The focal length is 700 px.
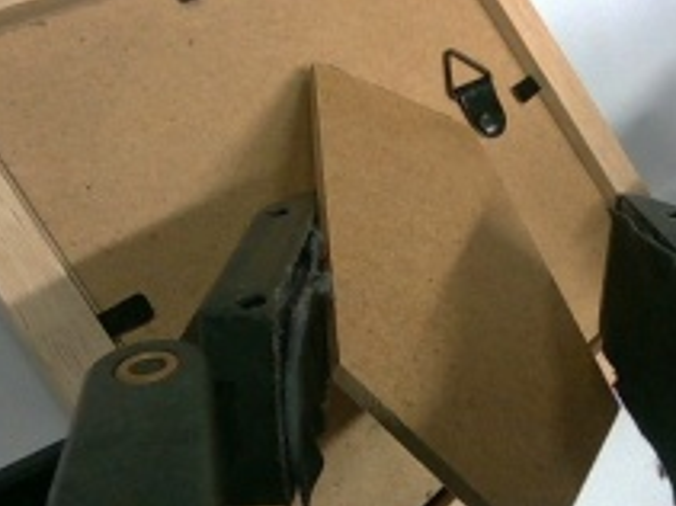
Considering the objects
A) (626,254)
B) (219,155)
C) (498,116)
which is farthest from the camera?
(498,116)

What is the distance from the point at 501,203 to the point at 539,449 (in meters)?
0.042

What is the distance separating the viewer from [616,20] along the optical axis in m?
0.206

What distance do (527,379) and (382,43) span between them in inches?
2.91

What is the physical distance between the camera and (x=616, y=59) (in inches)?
7.95

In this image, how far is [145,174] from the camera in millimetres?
105

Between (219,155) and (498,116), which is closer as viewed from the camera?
(219,155)

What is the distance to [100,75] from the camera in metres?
0.105

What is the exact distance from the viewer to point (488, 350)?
84 millimetres

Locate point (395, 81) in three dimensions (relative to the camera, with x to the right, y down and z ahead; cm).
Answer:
(1.1, -3.2, 13.0)

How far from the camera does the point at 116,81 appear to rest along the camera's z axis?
106 mm

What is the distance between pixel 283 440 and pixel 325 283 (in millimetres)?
18

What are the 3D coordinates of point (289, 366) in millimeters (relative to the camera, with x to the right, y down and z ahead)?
(-5, 11, 72)

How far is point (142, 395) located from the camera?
0.214ft

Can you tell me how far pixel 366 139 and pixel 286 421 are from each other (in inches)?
1.87

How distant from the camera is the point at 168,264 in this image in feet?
0.337

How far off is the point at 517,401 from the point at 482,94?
0.077 m

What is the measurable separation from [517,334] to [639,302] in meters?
0.016

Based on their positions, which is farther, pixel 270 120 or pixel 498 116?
pixel 498 116

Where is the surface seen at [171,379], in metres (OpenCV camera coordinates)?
(-0.015, 0.012, 0.067)

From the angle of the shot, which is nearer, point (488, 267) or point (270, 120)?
point (488, 267)

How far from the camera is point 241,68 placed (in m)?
0.115

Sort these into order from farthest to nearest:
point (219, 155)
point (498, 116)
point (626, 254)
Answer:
point (498, 116)
point (219, 155)
point (626, 254)
